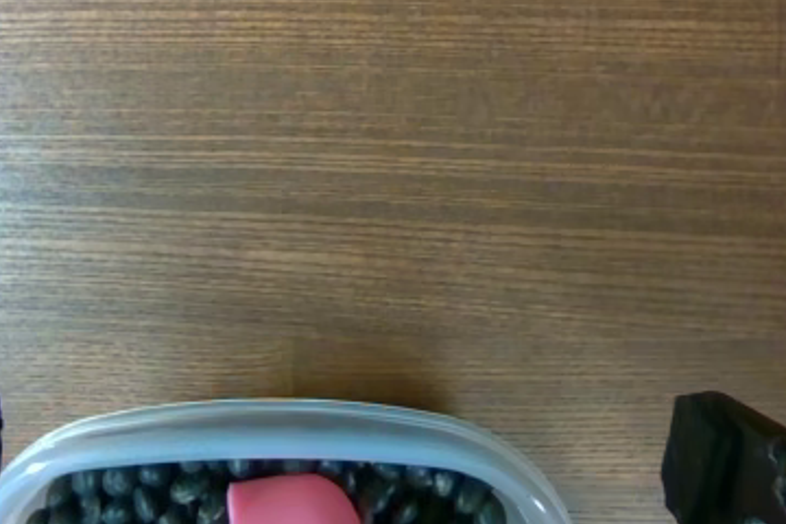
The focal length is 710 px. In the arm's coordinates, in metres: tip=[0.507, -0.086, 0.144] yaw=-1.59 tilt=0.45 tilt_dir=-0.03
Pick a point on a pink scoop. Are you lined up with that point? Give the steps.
Pink scoop: pixel (295, 522)
Where the gripper would land: (342, 274)
Offset right in the image ≈ -0.011 m
Offset up in the image ≈ -0.056 m
Image right, in the arm's axes = (cos(yaw), sin(yaw)) = (cos(-1.59), sin(-1.59)) = (-0.019, -1.000)
Image up, in the arm's axes = (-sin(yaw), cos(yaw)) = (1.000, -0.019)
Move = offset right * image right + offset up * image up = -0.011 * (-0.019, -1.000) + (-0.056) * (1.000, -0.019) = (-0.056, 0.012) m
Goal = tip + move = (0.507, -0.086) + (-0.056, 0.012) = (0.451, -0.074) m
Distance to move = sqrt((-0.056)^2 + 0.012^2) = 0.057 m
Lined up (within 0.02 m)? 0.057 >= 0.02, so no
